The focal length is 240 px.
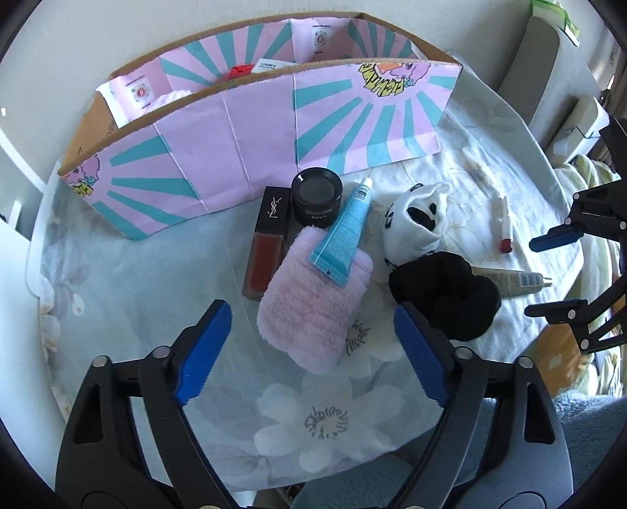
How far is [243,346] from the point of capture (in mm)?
153

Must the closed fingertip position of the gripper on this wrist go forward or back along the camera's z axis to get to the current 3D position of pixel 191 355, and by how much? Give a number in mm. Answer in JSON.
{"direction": "back", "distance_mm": 57}

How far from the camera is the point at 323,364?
13.0 cm

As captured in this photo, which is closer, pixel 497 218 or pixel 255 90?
pixel 255 90

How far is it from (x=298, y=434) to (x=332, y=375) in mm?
49

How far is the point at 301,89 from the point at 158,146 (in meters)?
0.092

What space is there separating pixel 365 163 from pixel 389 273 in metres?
0.096

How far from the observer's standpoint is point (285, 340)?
13.3cm

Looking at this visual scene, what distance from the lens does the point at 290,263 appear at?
0.142m

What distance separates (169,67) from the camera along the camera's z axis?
0.560 feet

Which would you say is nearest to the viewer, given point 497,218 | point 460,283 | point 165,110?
point 165,110

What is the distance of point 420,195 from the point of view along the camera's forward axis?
0.525 ft

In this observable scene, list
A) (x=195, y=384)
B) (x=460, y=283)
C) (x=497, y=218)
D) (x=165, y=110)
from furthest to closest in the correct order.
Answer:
(x=497, y=218), (x=460, y=283), (x=165, y=110), (x=195, y=384)

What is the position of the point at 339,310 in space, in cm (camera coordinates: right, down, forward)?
(1.5, 3.5, 13.7)

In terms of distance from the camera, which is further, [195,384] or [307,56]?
[307,56]

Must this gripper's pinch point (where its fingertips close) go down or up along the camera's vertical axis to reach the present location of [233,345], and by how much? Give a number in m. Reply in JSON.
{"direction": "down", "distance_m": 0.031}

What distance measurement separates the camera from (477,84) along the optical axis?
9.49 inches

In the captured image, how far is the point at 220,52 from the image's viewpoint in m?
0.182

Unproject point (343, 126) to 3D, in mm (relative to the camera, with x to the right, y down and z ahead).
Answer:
(21, -89, 158)

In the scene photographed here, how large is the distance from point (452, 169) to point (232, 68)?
0.853ft

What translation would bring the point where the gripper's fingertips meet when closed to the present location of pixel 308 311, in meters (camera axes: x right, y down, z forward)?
(-0.002, 0.000, 0.004)

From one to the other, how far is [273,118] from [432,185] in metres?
0.123

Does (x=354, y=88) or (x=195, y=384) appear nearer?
(x=195, y=384)

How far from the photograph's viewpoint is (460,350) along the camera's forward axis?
0.073 metres

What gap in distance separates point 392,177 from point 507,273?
0.142 metres

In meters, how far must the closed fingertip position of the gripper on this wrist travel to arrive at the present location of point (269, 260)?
0.051

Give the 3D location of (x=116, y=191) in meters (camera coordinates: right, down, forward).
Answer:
(-0.137, -0.041, 0.124)
